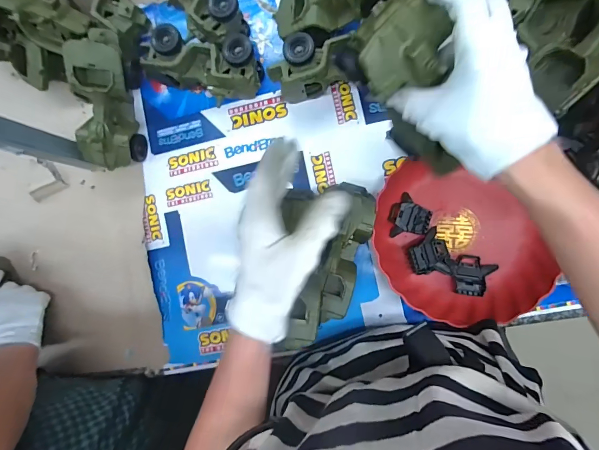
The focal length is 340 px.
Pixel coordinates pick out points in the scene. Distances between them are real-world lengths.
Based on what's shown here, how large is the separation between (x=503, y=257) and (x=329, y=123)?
31.7 centimetres

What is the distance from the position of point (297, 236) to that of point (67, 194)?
50.8 centimetres

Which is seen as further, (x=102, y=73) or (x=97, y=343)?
(x=97, y=343)

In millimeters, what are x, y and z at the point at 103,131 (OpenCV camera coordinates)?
(-285, -136, 485)

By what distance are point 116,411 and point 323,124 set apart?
20.62 inches

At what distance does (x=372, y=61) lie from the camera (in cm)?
27.2

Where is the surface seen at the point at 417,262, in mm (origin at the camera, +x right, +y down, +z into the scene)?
(164, 51, 478)

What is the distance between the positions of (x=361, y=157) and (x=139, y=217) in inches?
14.82

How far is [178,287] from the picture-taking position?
1.824ft

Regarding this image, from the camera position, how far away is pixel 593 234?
0.830 ft

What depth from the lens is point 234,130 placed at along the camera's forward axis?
1.802 ft

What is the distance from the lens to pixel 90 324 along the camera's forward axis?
1.892 ft

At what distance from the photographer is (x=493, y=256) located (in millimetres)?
486

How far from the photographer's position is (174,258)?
22.11 inches

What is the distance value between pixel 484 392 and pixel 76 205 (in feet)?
2.107

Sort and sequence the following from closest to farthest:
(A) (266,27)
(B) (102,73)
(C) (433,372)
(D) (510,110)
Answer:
1. (D) (510,110)
2. (C) (433,372)
3. (B) (102,73)
4. (A) (266,27)

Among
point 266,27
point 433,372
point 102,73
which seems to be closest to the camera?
point 433,372

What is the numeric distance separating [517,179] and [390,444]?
208mm

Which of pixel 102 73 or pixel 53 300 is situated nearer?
pixel 102 73

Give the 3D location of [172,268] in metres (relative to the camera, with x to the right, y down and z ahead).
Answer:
(-0.210, 0.072, 0.561)

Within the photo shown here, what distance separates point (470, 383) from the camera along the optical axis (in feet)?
0.974

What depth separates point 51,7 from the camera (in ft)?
1.600

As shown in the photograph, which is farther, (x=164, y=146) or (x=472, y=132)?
(x=164, y=146)
